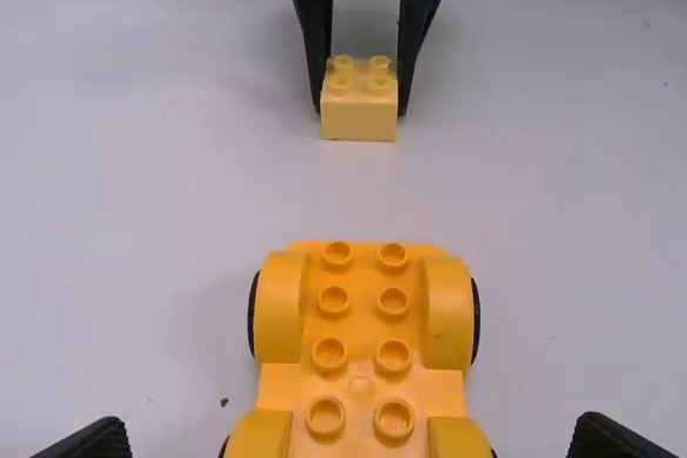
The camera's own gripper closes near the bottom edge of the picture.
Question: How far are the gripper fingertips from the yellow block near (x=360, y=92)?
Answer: 5.8 in

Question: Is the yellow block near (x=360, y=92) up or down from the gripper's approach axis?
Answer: up

